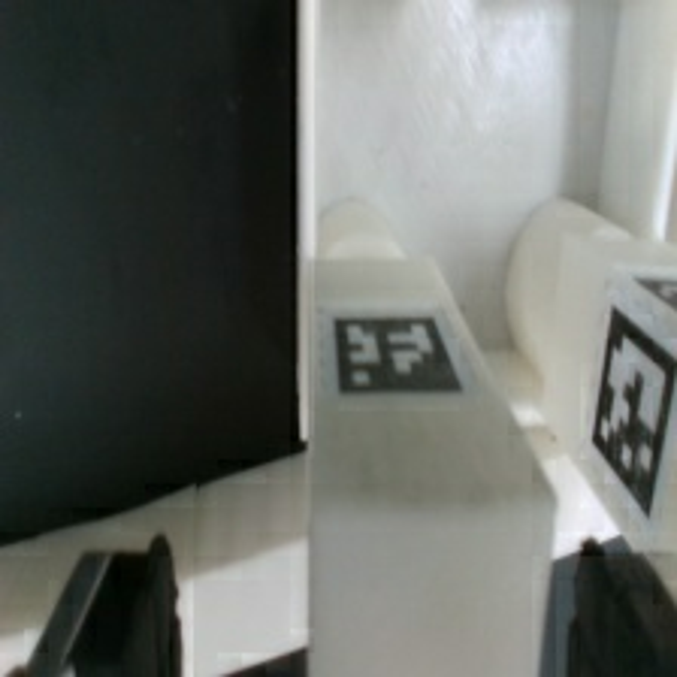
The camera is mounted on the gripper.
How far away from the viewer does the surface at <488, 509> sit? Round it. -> 6 cm
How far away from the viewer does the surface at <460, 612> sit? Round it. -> 7 cm
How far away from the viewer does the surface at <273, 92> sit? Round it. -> 15 cm
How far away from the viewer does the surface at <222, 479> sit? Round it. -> 17 cm
